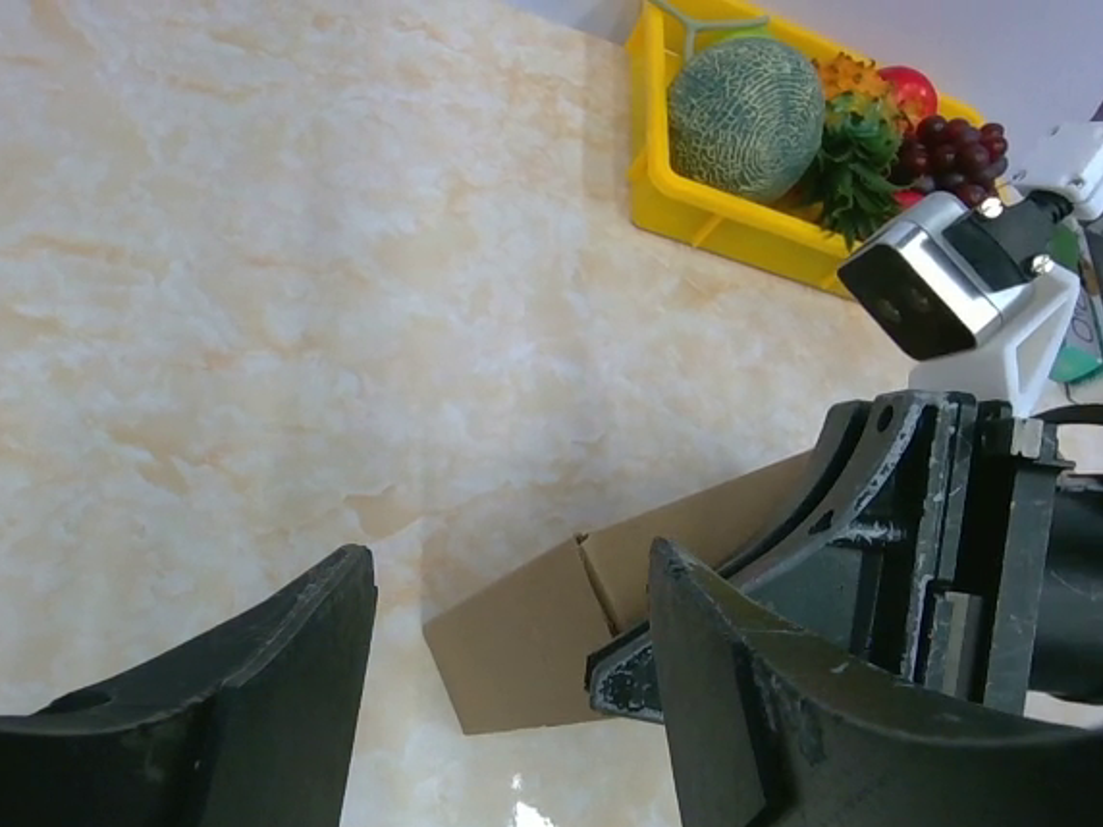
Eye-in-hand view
Check whether the width of the melon seen at (749,95) is under 2 inches. Write 1 for yes and 0 for no. 0
Find the depth of the cardboard seen at (513,646). approximately 12.2 inches
From the camera, how far is the melon seen at (749,95)? approximately 20.0 inches
